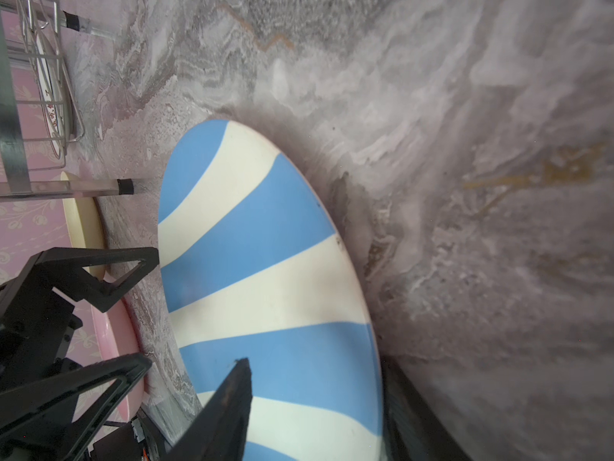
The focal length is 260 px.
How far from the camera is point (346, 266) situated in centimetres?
9.0

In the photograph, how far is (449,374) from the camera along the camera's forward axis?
82 mm

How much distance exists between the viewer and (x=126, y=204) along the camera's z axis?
0.313 m

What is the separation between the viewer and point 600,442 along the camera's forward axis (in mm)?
60

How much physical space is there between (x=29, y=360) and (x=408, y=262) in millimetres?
251

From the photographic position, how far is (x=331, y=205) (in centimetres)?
10.3

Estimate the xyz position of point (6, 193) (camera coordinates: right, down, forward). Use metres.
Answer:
(-0.251, -0.029, 0.220)

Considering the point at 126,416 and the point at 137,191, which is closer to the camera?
the point at 137,191

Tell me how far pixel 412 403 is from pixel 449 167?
62 mm

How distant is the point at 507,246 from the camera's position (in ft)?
0.216

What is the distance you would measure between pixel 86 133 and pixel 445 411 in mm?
545

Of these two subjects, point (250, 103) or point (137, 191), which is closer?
point (250, 103)

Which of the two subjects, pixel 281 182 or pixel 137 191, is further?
pixel 137 191

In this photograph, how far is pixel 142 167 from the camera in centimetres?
24.9

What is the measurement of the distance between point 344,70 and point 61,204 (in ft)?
2.758

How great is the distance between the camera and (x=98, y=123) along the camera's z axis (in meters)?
0.344

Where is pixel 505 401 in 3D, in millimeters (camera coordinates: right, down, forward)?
(56, 45, 72)
